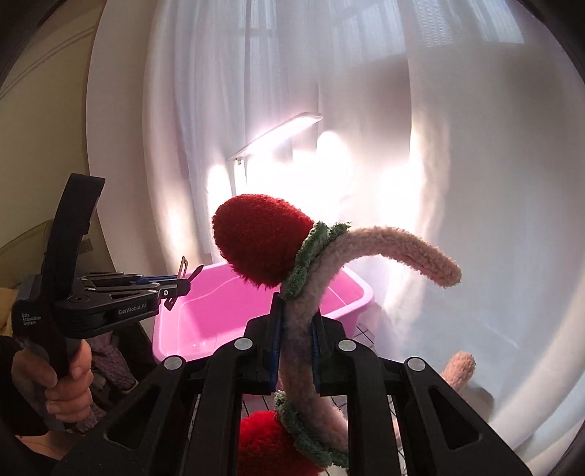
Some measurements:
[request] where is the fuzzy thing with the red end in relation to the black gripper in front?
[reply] it's between the two black gripper fingers.
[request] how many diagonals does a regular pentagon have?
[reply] a regular pentagon has five diagonals.
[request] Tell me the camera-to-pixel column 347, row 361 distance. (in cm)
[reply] 7.0 centimeters
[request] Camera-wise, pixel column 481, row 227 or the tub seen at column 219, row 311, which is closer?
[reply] pixel column 481, row 227
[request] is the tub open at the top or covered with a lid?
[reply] open, no lid
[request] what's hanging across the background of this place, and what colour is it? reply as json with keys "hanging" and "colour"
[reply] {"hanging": "curtains", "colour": "white"}
